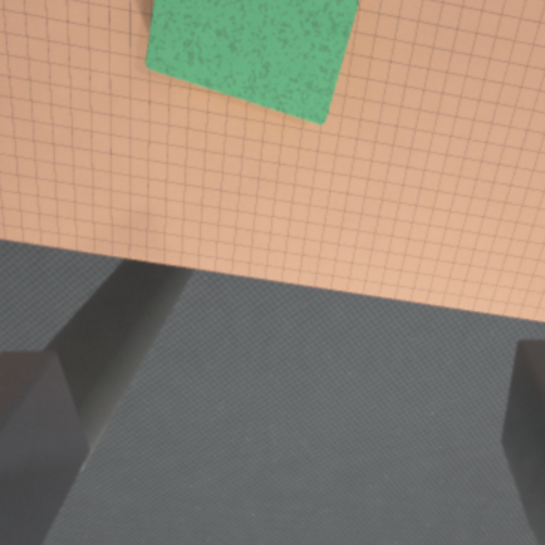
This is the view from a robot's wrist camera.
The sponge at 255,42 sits 304 mm from the gripper's fingertips.
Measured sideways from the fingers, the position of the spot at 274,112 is 34 mm to the left.
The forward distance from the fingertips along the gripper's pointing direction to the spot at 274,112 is 331 mm.
